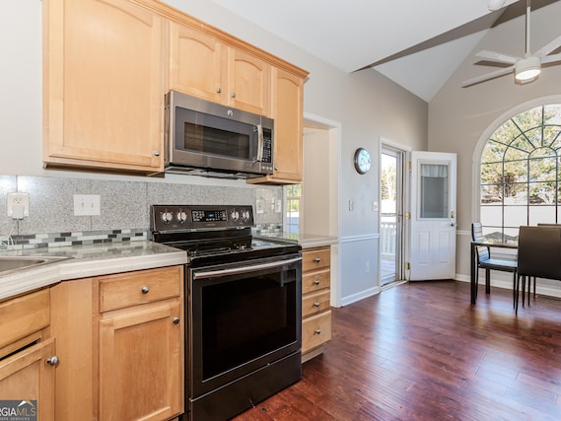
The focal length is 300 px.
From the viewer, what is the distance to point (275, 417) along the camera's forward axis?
164 centimetres

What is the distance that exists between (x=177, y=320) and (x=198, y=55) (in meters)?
1.52

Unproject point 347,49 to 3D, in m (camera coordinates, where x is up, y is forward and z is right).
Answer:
(1.60, 2.94, 0.67)

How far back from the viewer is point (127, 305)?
1.34 meters

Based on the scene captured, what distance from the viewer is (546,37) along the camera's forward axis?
3.85 m

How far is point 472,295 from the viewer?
3473 mm

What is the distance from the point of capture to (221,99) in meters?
1.93

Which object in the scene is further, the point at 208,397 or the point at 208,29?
the point at 208,29

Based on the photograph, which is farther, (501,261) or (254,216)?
(501,261)

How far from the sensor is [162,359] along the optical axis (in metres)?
1.43

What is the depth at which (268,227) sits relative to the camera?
2643 mm

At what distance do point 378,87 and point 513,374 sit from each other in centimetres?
346

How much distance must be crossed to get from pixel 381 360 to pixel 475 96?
172 inches

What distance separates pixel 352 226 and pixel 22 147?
3.00 metres

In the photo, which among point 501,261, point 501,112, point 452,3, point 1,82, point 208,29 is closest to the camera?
point 1,82

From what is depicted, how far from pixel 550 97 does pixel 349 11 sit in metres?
3.39

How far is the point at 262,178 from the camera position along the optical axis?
231 centimetres

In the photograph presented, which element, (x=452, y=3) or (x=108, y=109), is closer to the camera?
(x=108, y=109)

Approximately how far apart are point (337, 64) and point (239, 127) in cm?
189

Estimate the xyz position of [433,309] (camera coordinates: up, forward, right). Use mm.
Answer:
(-1122, 3329, 1745)

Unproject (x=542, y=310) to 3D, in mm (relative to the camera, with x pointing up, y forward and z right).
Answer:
(-1125, 3266, 2970)

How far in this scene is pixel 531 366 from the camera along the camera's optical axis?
210 centimetres

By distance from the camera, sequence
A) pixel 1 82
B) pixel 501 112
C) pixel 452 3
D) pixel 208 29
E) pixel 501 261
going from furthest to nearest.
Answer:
pixel 501 112
pixel 501 261
pixel 452 3
pixel 208 29
pixel 1 82
